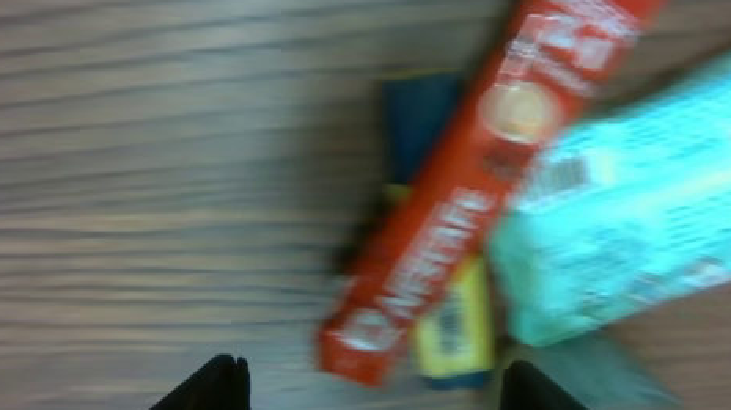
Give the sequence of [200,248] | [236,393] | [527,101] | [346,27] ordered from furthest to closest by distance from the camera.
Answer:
1. [200,248]
2. [346,27]
3. [527,101]
4. [236,393]

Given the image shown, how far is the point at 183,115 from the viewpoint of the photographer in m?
0.168

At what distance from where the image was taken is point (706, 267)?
6.46 inches

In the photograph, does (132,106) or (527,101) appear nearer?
(527,101)

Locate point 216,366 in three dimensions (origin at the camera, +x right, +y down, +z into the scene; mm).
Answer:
(-25, 27, 87)

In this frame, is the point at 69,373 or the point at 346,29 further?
the point at 69,373

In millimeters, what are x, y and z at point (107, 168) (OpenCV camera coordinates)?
(-86, -12, 172)

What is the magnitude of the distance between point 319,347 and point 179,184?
72 mm

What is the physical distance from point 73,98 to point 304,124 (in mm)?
74

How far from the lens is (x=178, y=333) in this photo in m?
0.191

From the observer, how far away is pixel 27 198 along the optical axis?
0.569 ft

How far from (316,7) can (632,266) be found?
13.4 cm

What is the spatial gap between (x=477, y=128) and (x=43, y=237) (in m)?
0.151

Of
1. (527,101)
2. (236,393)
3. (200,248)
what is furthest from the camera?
(200,248)

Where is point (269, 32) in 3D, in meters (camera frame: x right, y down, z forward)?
(-0.030, -0.055, 0.161)

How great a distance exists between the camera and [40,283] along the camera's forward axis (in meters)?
0.183

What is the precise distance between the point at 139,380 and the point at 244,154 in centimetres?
9.9

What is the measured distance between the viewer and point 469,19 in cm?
16.2

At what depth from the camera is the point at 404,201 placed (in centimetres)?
15.5

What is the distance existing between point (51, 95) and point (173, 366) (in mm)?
106

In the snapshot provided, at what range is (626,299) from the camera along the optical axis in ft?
0.561

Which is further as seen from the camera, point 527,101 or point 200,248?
point 200,248

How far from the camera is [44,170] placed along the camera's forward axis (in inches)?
6.73
